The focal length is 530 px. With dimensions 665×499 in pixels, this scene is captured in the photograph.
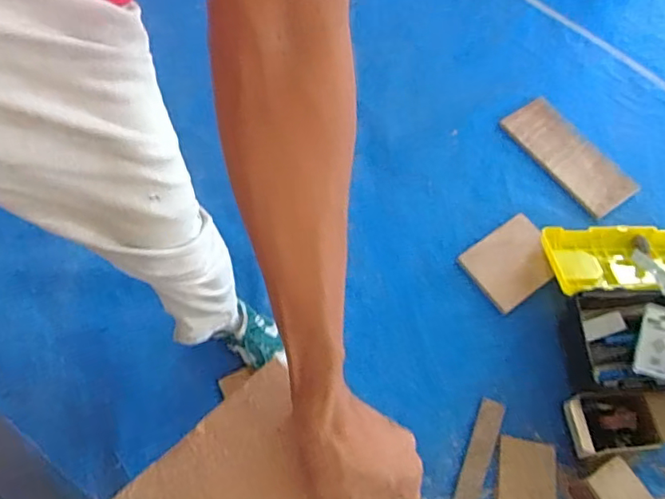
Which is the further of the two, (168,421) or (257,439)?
(168,421)

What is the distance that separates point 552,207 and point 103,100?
1181 millimetres

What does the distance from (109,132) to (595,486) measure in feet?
3.446

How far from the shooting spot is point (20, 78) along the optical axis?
377 millimetres

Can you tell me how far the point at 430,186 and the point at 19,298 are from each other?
1004 mm

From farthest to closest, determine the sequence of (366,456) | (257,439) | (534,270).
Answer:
(534,270) > (257,439) > (366,456)

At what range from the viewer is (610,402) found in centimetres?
110.6

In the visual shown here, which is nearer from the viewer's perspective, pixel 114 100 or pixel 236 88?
pixel 236 88

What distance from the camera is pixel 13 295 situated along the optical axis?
47.02 inches

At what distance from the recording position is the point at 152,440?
1.121 meters

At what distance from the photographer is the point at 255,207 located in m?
0.316

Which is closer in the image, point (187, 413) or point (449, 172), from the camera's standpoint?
point (187, 413)

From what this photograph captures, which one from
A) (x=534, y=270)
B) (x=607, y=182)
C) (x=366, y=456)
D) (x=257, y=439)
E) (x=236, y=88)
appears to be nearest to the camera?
(x=236, y=88)

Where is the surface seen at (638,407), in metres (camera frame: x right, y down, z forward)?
(0.649, 0.335, 1.091)

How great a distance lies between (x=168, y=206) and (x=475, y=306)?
0.876 m

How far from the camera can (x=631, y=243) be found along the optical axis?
4.205ft

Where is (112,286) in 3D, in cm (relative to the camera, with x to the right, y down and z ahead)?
(-49.0, 8.0, 123.1)

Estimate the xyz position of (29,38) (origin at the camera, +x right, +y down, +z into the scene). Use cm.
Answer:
(-20.2, -14.2, 36.4)

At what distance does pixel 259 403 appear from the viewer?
1.397ft

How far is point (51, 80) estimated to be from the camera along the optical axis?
1.289 feet

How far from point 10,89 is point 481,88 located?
58.09 inches

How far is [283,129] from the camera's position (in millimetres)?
288

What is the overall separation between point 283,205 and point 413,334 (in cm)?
97.5
